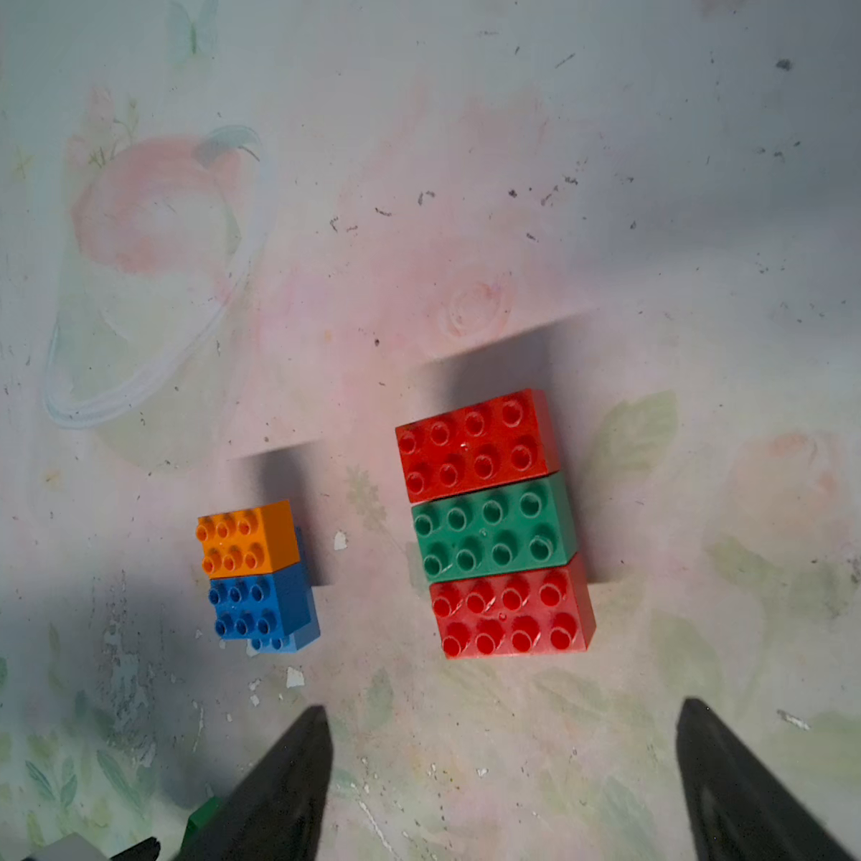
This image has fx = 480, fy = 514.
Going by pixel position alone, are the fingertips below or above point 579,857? Above
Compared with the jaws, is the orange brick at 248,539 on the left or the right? left
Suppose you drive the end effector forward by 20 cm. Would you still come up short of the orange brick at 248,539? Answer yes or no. No
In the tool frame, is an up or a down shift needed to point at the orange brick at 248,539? down
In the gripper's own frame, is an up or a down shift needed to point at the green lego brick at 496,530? down
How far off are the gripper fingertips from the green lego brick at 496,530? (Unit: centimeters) 10.1
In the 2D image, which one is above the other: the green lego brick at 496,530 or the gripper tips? The green lego brick at 496,530
